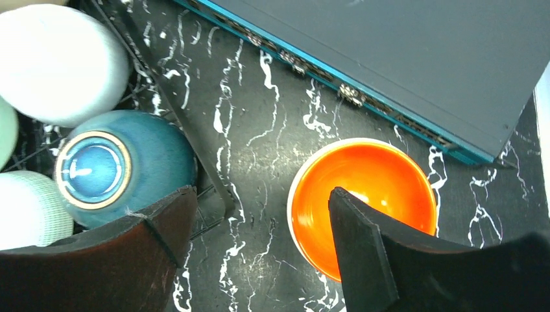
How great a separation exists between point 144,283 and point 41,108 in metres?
0.249

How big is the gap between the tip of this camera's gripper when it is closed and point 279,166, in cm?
15.6

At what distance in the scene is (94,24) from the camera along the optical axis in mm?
262

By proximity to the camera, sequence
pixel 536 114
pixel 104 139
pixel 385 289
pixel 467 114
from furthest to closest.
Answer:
pixel 536 114 → pixel 467 114 → pixel 104 139 → pixel 385 289

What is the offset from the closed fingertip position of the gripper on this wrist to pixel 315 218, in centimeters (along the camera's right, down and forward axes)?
(4.2, 3.2, 8.8)

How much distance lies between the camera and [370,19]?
27.1 centimetres

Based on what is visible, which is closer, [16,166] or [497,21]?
[497,21]

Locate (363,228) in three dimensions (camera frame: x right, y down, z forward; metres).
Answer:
(0.029, 0.023, 0.094)

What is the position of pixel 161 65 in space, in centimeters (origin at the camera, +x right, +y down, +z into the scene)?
(-13.0, -10.6, 31.9)

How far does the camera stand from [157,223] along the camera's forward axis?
10.1 centimetres

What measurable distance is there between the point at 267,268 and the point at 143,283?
0.222 metres

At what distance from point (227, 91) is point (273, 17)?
3.56 inches

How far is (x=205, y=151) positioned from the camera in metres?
0.309

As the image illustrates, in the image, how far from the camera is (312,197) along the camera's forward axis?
23.6 cm

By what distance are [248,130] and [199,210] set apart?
101mm

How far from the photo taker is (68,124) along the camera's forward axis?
0.275 m

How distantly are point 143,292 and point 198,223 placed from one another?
21.7 cm

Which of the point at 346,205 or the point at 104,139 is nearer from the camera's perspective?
the point at 346,205

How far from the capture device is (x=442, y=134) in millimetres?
260

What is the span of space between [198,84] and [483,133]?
0.959 ft

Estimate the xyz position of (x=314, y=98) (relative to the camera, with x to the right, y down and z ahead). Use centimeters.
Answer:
(4.3, -6.6, 31.0)

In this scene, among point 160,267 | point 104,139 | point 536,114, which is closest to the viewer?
point 160,267

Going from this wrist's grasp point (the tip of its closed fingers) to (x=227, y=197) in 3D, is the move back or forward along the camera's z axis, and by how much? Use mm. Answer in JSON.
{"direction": "forward", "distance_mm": 110}

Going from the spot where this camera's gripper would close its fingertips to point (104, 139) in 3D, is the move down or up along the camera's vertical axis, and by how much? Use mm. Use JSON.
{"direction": "up", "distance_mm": 33}

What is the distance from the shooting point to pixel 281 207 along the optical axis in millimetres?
301

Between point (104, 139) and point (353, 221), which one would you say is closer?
point (353, 221)

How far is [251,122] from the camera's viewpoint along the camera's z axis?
31.0 centimetres
